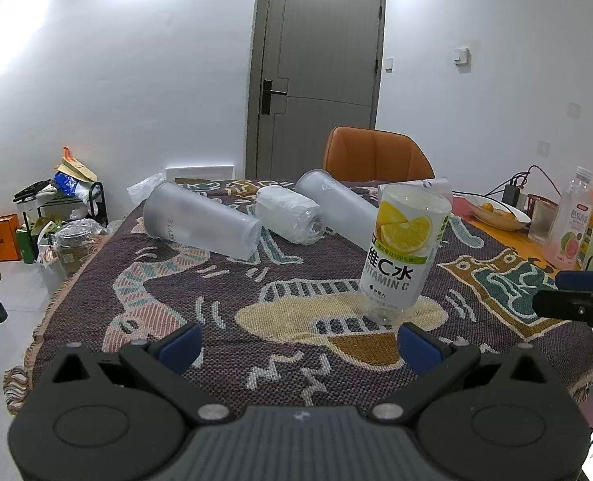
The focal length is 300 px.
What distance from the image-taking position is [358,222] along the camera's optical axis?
0.408 metres

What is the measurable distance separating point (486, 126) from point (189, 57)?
5.409 ft

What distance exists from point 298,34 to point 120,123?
1.254 meters

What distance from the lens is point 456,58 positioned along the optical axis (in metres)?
1.061

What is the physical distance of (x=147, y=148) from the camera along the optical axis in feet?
5.440

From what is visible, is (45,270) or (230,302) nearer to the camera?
(230,302)

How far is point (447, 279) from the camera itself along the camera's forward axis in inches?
14.04

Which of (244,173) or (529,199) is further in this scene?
(244,173)

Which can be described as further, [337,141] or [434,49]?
[434,49]

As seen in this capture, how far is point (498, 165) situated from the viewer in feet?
3.194

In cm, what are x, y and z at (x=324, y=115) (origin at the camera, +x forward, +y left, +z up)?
(183.7, -17.8, 82.4)

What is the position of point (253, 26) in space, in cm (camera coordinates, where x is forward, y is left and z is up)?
(148.7, 26.9, 133.5)

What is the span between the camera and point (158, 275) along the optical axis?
0.325 metres

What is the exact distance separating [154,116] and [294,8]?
112.2cm

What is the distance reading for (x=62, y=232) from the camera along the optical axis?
42.74 inches

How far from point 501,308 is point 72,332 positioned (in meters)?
0.478

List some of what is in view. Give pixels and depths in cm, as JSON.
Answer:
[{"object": "wrapped white roll", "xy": [290, 219], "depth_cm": 40.6}, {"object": "patterned cloth", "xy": [224, 290], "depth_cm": 31.0}, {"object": "orange chair", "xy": [378, 155], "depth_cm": 106.8}]

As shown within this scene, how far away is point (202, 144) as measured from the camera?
174.4 centimetres
